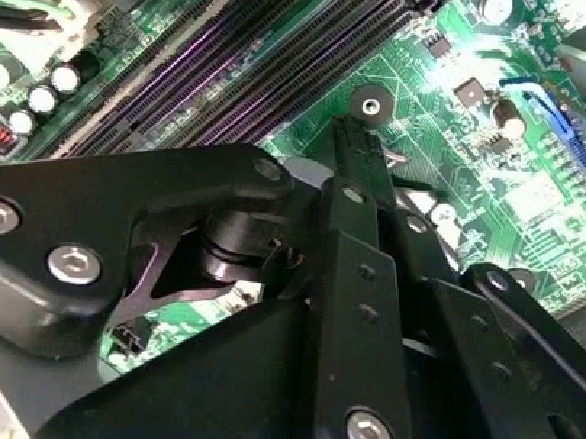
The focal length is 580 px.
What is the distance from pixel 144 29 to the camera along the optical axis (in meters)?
0.14

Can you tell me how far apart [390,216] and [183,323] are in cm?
9.4

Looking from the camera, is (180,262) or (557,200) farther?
(557,200)

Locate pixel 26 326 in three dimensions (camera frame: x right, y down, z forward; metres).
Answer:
(-0.033, 0.013, 0.071)

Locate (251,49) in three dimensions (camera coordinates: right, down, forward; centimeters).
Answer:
(-1.0, -4.2, 14.2)

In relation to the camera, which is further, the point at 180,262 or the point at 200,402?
the point at 180,262

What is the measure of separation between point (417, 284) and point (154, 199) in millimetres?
49

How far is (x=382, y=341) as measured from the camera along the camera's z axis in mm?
81

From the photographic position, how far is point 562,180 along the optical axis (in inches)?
6.26

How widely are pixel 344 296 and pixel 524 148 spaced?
0.09 m

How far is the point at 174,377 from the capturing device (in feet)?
0.22

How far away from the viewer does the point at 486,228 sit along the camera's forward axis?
168 millimetres

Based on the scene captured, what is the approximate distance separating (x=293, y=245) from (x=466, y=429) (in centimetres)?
5.1

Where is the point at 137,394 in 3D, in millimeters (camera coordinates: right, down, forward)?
(-17, 19, 64)

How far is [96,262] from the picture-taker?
0.08 metres

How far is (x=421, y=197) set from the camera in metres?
0.16

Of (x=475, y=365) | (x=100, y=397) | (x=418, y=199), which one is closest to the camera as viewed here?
(x=100, y=397)

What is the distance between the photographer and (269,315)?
0.08 m

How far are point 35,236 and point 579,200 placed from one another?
0.14 meters

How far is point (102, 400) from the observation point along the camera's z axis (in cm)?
6.2

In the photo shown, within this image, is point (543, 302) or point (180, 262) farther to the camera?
point (543, 302)

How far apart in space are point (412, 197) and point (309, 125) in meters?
0.04

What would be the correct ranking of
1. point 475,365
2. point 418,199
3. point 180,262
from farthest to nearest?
point 418,199, point 180,262, point 475,365
